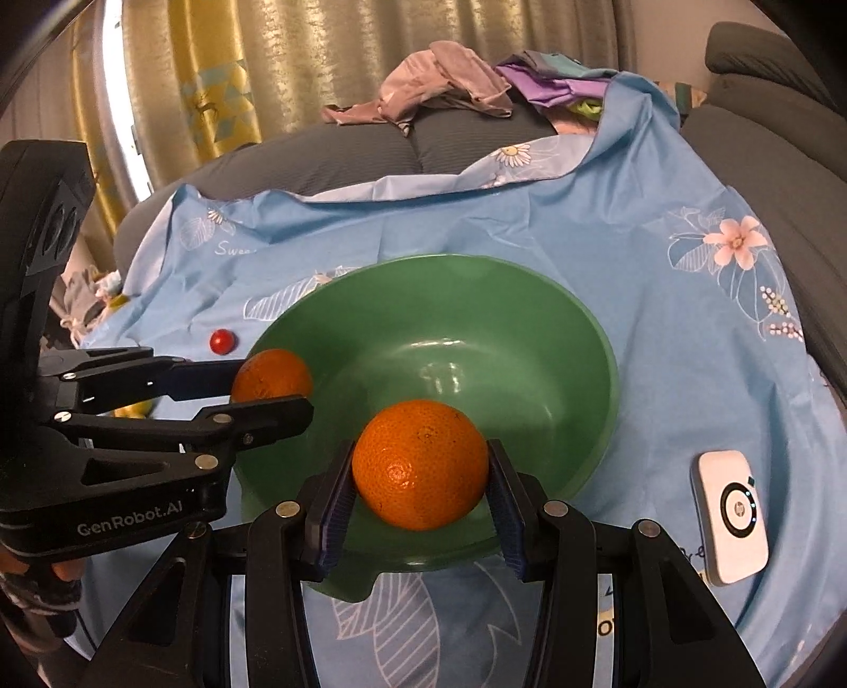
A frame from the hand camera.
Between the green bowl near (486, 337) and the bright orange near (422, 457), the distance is 17 cm.
